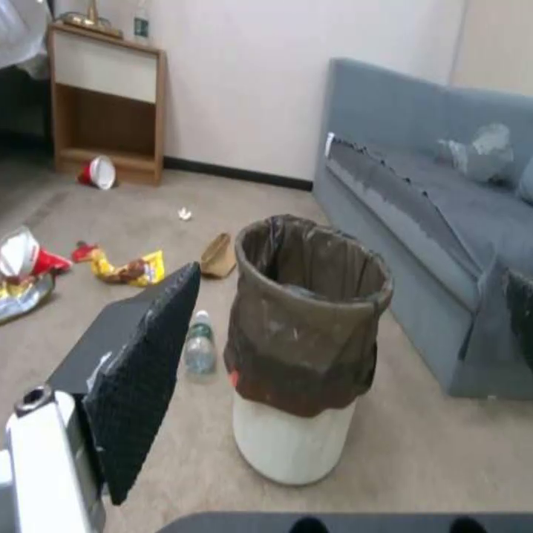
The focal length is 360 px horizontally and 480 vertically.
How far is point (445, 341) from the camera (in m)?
0.81
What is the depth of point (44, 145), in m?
1.55
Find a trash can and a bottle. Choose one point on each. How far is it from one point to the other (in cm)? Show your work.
Trash can: at (319, 366), depth ≈ 46.4 cm
Bottle: at (200, 351), depth ≈ 68.7 cm
Gap in the image plane ≈ 21.9 cm
Depth gap = 68.7 - 46.4 = 22.3 cm
Total distance = sqrt(gap in the image plane^2 + depth gap^2) = sqrt(21.9^2 + 22.3^2) = 31.3 cm
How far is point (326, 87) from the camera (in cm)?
181.7
